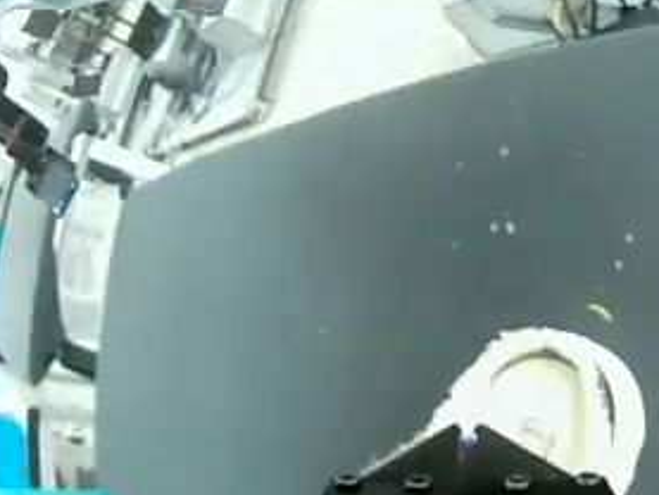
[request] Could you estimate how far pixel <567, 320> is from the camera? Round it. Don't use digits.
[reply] twenty-one centimetres
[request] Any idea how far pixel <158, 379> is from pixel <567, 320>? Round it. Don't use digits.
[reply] forty centimetres
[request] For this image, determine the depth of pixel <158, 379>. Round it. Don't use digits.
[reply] forty-seven centimetres
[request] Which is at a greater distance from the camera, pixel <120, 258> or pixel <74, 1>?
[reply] pixel <120, 258>
